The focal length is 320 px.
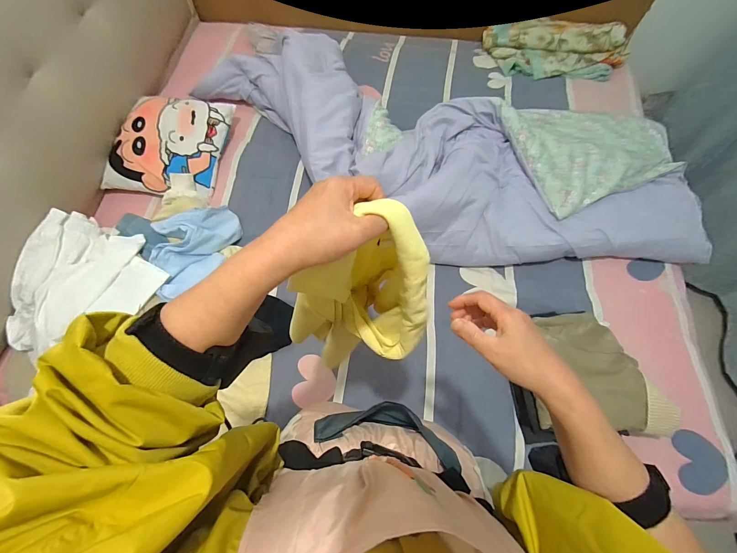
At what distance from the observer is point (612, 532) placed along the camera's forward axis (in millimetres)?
229

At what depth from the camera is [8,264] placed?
0.905 metres

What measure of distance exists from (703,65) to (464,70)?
3.204ft

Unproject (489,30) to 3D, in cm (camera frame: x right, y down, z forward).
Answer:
(50.9, -103.3, 135.8)

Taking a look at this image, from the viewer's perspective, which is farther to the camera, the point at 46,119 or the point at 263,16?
the point at 263,16

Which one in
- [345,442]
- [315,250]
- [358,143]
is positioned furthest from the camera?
[358,143]

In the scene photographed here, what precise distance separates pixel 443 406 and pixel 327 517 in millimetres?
696

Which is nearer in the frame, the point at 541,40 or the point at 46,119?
the point at 46,119

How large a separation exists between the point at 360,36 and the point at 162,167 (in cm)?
103.2

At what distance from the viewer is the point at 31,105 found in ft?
2.951

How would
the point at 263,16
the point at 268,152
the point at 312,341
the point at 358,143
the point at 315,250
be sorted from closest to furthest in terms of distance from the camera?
the point at 315,250, the point at 312,341, the point at 358,143, the point at 268,152, the point at 263,16

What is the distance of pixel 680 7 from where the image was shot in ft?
4.415

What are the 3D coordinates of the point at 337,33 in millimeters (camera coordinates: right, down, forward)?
(-141, -1094, 1458)

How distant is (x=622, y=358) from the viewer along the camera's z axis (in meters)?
0.761

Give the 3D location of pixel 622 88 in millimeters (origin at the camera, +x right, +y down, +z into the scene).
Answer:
(947, -700, 1207)

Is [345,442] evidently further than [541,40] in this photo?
No

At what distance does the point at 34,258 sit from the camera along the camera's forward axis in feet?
2.855

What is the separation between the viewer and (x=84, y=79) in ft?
3.407

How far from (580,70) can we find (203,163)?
57.70 inches

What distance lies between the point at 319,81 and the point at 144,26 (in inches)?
30.81

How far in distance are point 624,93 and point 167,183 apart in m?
1.670

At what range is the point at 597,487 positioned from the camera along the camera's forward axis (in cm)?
27.9

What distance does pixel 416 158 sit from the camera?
93.3 cm
